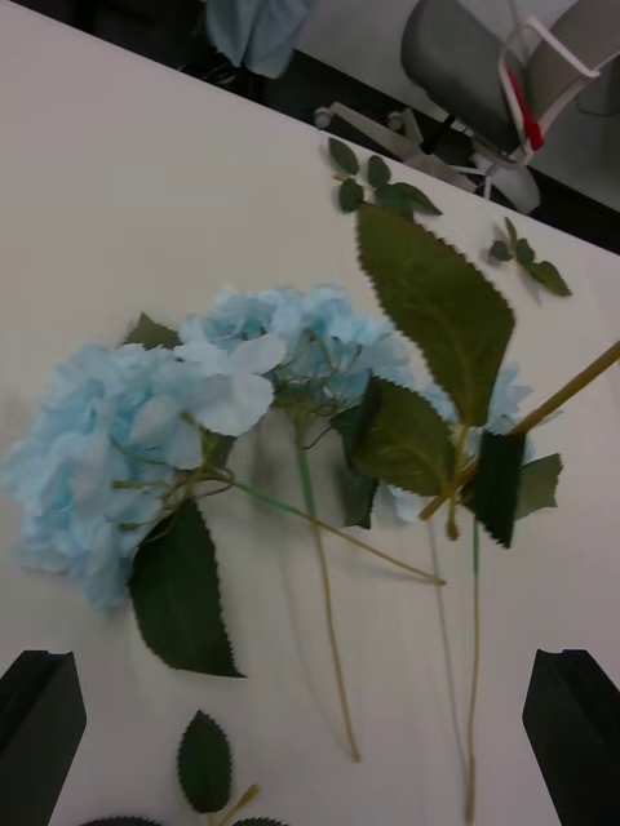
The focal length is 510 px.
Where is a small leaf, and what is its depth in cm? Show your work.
Pixel: (203, 762)
Edges: (177, 762), (230, 762)
Apparent size = 230 - 177 = 53 px
Actual size ≈ 2.8 cm
Depth = focal length · actual size / apparent size = 510 · 2.8 / 53 = 26.9 cm
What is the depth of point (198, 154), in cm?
44.1
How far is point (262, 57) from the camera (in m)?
1.603
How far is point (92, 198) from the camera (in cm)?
37.2
